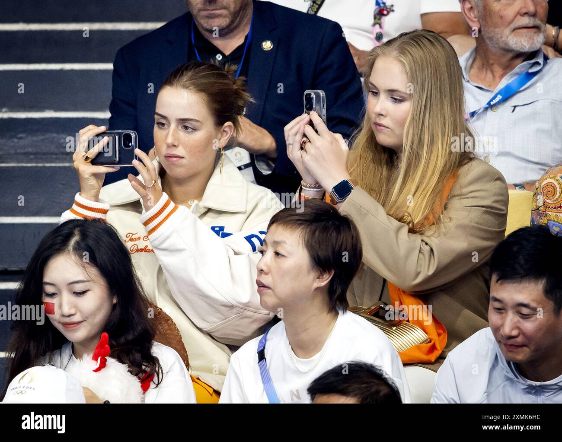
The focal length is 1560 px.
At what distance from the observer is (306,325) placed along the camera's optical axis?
13.5 feet

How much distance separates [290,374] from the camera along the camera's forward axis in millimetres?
4082

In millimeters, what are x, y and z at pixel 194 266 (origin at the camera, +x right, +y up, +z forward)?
(-254, -134, 4566)

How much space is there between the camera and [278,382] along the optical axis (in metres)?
4.10

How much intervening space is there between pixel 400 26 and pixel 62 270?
3040 mm

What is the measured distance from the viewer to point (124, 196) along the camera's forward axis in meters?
5.20

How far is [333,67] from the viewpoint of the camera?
6035mm

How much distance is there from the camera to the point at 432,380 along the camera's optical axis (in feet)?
14.5

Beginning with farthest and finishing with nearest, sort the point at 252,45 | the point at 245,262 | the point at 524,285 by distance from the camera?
the point at 252,45 → the point at 245,262 → the point at 524,285

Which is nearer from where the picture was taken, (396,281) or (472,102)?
(396,281)

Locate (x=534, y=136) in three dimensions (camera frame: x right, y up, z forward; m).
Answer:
(0.95, 0.32, 5.87)

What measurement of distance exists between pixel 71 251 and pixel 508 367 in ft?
4.00

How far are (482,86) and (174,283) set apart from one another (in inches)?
83.0

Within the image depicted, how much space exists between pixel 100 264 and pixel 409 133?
3.54 ft

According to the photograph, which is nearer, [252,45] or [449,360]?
[449,360]

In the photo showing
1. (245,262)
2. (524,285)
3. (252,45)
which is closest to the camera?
(524,285)

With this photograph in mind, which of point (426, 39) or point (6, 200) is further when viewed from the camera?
point (6, 200)

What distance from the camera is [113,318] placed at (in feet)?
14.0

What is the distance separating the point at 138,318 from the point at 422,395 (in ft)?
2.69

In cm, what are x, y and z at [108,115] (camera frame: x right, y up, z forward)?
(-78, 48, 705)

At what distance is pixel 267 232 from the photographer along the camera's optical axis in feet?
13.9

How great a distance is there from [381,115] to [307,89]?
130 centimetres

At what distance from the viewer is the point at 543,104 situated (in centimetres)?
593
